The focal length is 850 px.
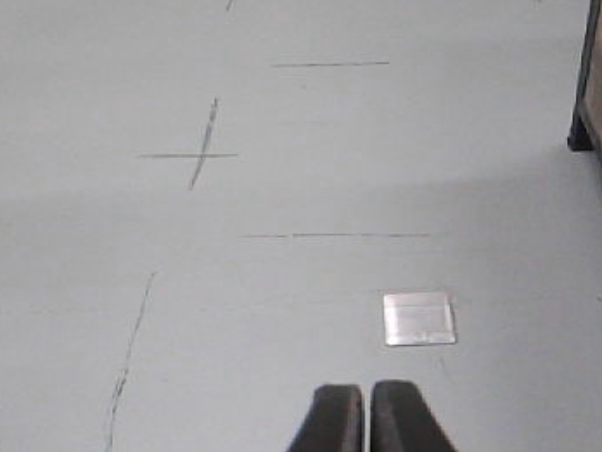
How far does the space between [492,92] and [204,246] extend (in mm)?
801

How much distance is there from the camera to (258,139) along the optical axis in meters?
1.942

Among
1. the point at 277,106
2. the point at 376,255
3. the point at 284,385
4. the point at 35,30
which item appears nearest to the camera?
the point at 284,385

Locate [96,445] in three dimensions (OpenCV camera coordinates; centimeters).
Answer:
(-31.2, 33.6, 133.8)

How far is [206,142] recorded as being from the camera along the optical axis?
2.014 meters

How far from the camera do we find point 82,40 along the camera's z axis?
2.415m

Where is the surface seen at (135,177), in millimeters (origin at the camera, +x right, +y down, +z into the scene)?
(-365, -107, 1934)

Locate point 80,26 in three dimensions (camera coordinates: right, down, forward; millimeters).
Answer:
(-621, -562, 2491)

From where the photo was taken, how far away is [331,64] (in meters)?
2.200

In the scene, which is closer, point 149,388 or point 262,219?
point 149,388

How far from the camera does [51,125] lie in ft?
7.005

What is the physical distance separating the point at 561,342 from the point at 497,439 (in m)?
0.228

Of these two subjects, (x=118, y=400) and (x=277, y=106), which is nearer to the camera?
(x=118, y=400)

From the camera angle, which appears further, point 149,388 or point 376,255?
point 376,255

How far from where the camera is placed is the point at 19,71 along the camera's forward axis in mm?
2363

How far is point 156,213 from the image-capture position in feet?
5.977

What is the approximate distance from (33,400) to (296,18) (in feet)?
4.615

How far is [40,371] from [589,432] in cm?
89.1

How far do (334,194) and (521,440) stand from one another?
0.689 meters

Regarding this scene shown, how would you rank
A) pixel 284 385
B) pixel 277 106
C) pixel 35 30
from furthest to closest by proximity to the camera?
pixel 35 30
pixel 277 106
pixel 284 385

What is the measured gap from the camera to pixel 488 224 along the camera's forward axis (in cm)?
162.3

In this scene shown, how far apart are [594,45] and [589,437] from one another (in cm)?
79.1

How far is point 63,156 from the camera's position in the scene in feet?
6.656
